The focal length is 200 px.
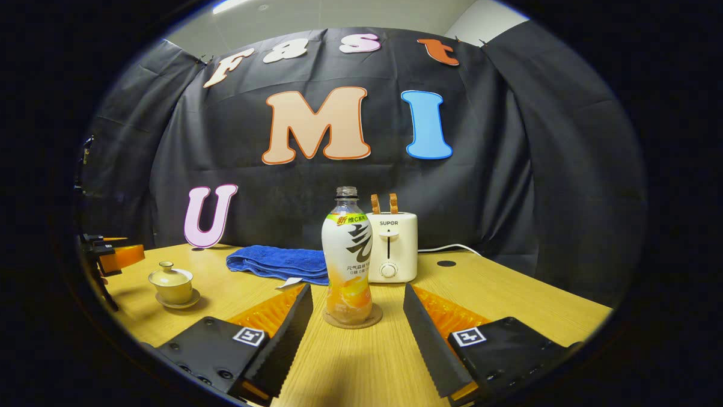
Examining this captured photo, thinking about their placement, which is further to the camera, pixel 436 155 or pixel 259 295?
pixel 436 155

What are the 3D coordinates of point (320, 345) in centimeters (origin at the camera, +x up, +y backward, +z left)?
(-21.4, -18.5, 5.5)

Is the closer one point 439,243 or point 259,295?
point 259,295

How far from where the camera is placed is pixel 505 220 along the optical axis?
0.580m

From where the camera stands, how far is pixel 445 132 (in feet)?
2.063

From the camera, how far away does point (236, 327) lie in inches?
2.45

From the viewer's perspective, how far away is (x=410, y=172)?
2.175 ft

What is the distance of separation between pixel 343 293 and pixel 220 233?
68.7 cm

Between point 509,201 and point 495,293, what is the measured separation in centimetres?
48.0

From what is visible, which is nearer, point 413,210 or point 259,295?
point 259,295

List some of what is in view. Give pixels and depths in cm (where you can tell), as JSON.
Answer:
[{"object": "water bottle", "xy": [347, 258]}, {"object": "teacup", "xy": [170, 282]}, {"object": "towel", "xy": [271, 262], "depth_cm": 47.7}]

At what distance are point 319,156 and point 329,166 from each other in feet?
0.172

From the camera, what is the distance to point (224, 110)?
0.646m

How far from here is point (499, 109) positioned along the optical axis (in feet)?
1.948

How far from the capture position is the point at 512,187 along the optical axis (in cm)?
59.1

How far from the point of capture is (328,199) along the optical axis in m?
0.683

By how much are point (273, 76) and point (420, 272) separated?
1.038 metres

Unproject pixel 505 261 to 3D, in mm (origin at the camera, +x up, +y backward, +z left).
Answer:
(-246, -546, -539)
